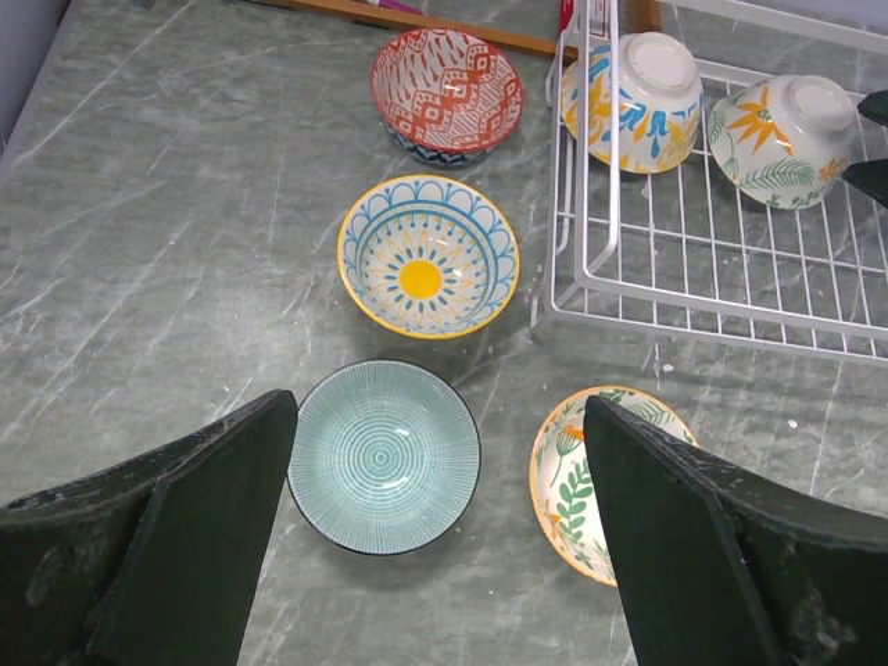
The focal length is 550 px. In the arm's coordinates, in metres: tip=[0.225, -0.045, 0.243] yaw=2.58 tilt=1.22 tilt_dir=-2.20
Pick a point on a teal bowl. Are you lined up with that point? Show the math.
Teal bowl: at (385, 455)
Spot straight below the gripper: (385, 477)
Offset right in the picture ≈ -0.001 m
Offset up in the picture ≈ 0.015 m
Picture right, in the arm's axes = (cos(yaw), sin(yaw)) = (cos(2.58), sin(2.58)) = (-0.846, 0.533)
Picture up, in the arm's axes = (-sin(yaw), cos(yaw)) = (-0.533, -0.846)
Move = offset right × picture right + offset up × picture up = -0.001 × (-0.846, 0.533) + 0.015 × (-0.533, -0.846) = (-0.007, -0.013) m
Goal = tip + move = (0.225, -0.045) + (-0.007, -0.013) = (0.218, -0.058) m
Distance to move = √((-0.007)² + (-0.013)²) = 0.015 m
Lined up (within 0.02 m)? 0.015 < 0.02, so yes
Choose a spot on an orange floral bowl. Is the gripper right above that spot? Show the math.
Orange floral bowl: at (562, 479)
Spot straight below the gripper: (385, 477)
Offset right in the picture ≈ 0.123 m
Offset up in the picture ≈ 0.002 m
Picture right, in the arm's axes = (cos(yaw), sin(yaw)) = (cos(2.58), sin(2.58)) = (-0.846, 0.533)
Picture up, in the arm's axes = (-sin(yaw), cos(yaw)) = (-0.533, -0.846)
Move = offset right × picture right + offset up × picture up = 0.123 × (-0.846, 0.533) + 0.002 × (-0.533, -0.846) = (-0.105, 0.064) m
Goal = tip + move = (0.225, -0.045) + (-0.105, 0.064) = (0.120, 0.019) m
Distance to move = √((-0.105)² + 0.064²) = 0.123 m
Lined up (within 0.02 m)? 0.123 ≥ 0.02, so no
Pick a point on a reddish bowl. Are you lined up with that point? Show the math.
Reddish bowl: at (447, 92)
Spot straight below the gripper: (385, 477)
Offset right in the picture ≈ 0.038 m
Offset up in the picture ≈ 0.317 m
Picture right, in the arm's axes = (cos(yaw), sin(yaw)) = (cos(2.58), sin(2.58)) = (-0.846, 0.533)
Picture up, in the arm's axes = (-sin(yaw), cos(yaw)) = (-0.533, -0.846)
Move = offset right × picture right + offset up × picture up = 0.038 × (-0.846, 0.533) + 0.317 × (-0.533, -0.846) = (-0.201, -0.248) m
Goal = tip + move = (0.225, -0.045) + (-0.201, -0.248) = (0.024, -0.293) m
Distance to move = √((-0.201)² + (-0.248)²) = 0.319 m
Lined up (within 0.02 m)? 0.319 ≥ 0.02, so no
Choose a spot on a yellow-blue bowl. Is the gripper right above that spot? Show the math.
Yellow-blue bowl: at (428, 255)
Spot straight below the gripper: (385, 477)
Offset right in the picture ≈ 0.025 m
Offset up in the picture ≈ 0.165 m
Picture right, in the arm's axes = (cos(yaw), sin(yaw)) = (cos(2.58), sin(2.58)) = (-0.846, 0.533)
Picture up, in the arm's axes = (-sin(yaw), cos(yaw)) = (-0.533, -0.846)
Move = offset right × picture right + offset up × picture up = 0.025 × (-0.846, 0.533) + 0.165 × (-0.533, -0.846) = (-0.109, -0.126) m
Goal = tip + move = (0.225, -0.045) + (-0.109, -0.126) = (0.116, -0.171) m
Distance to move = √((-0.109)² + (-0.126)²) = 0.167 m
Lined up (within 0.02 m)? 0.167 ≥ 0.02, so no
